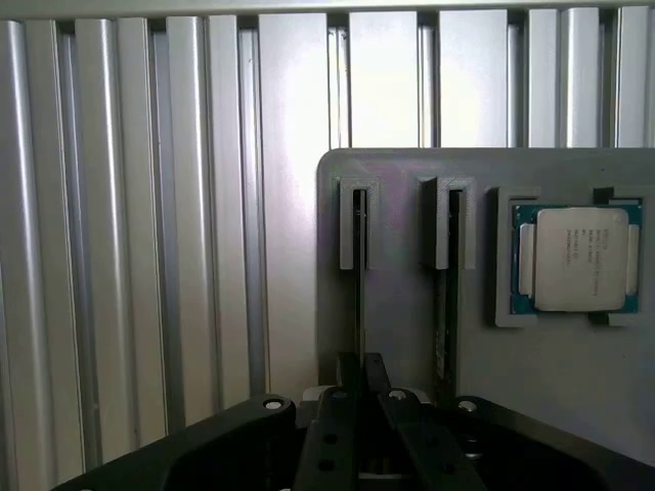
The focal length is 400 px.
I'm wondering whether the processor chip located at column 582, row 259 is less wide than 0.091 m.
1. Yes
2. No
1
What is the Euclidean distance between the processor chip located at column 582, row 259 and the grey holder located at column 399, row 318?
1. 0.126 m
2. 0.077 m
2
Please tell me the depth of the grey holder located at column 399, row 318 as seen from the camera.
1. 0.584 m
2. 0.320 m
3. 0.176 m
3
